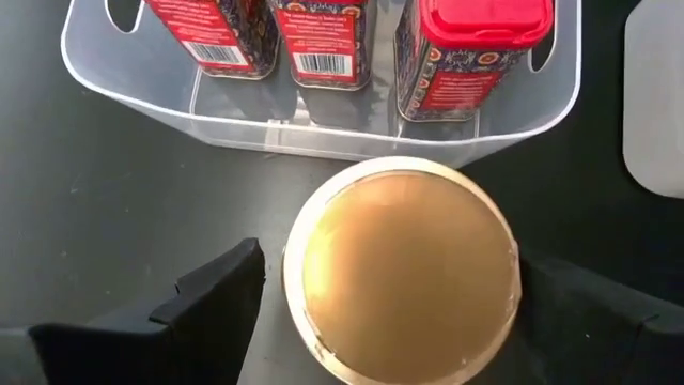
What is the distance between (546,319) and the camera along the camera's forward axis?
8.1cm

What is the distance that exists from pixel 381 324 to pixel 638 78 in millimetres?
214

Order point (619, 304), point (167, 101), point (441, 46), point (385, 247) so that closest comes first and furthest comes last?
point (619, 304) < point (385, 247) < point (441, 46) < point (167, 101)

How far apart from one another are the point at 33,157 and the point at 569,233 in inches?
12.81

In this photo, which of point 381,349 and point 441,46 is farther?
point 441,46

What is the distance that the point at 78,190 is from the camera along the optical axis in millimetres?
209

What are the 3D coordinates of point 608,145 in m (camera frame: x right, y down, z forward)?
(0.156, -0.030, 0.203)

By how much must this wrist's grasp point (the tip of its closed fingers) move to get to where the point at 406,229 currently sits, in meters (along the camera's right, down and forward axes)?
(0.005, -0.011, -0.024)

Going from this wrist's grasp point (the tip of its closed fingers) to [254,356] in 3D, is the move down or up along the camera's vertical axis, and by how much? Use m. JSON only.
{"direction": "down", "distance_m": 0.069}

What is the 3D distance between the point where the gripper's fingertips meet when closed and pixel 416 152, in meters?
0.069

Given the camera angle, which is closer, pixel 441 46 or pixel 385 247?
pixel 385 247

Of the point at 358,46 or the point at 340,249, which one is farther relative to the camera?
the point at 358,46

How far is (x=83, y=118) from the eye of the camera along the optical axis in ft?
0.712

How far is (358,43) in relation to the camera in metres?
0.161

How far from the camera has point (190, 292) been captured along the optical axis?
69mm

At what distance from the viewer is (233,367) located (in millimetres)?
83

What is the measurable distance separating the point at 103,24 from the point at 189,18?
3.5 cm

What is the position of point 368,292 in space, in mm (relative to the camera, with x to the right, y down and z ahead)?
(6, 23, 84)

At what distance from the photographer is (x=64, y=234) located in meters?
0.204

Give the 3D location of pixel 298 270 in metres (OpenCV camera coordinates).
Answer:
(-0.011, 0.018, 0.086)

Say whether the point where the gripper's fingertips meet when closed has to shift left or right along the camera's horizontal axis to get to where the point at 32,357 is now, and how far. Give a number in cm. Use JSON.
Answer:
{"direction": "left", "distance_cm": 4.3}

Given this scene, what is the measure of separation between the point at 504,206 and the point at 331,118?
0.114m

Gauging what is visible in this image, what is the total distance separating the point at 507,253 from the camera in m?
0.085

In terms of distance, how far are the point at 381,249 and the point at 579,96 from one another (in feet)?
0.649

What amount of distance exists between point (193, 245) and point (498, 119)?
18.4 centimetres

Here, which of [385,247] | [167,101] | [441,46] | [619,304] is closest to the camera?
[619,304]

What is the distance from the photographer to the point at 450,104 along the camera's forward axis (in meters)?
0.178
